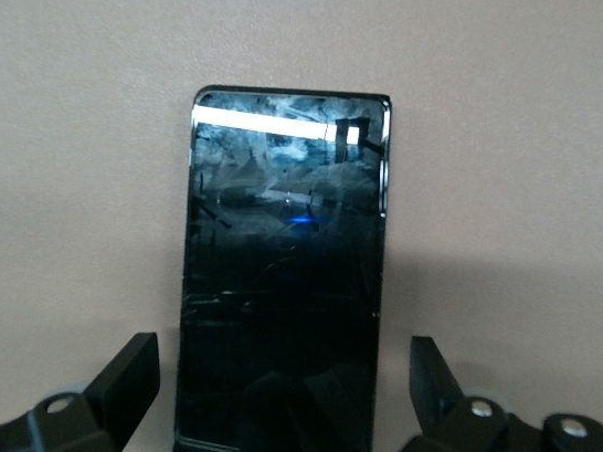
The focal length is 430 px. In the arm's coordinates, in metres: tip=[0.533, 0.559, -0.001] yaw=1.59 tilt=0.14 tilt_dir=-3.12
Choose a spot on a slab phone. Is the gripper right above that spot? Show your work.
Slab phone: at (286, 279)
Going straight down, the gripper lands at: (288, 346)
Error right in the image ≈ 0.001 m
Error up in the image ≈ 0.028 m
Image right, in the arm's axes = (cos(yaw), sin(yaw)) = (cos(1.59), sin(1.59)) = (-0.019, 1.000)
Image up, in the arm's axes = (-sin(yaw), cos(yaw)) = (-1.000, -0.019)
Move = error right × image right + error up × image up = 0.001 × (-0.019, 1.000) + 0.028 × (-1.000, -0.019) = (-0.028, 0.000) m
New position = tip + move = (0.533, 0.559) + (-0.028, 0.000) = (0.505, 0.559) m
Distance to move = √((-0.028)² + 0.000²) = 0.028 m
Lined up (within 0.02 m)? 0.028 ≥ 0.02, so no
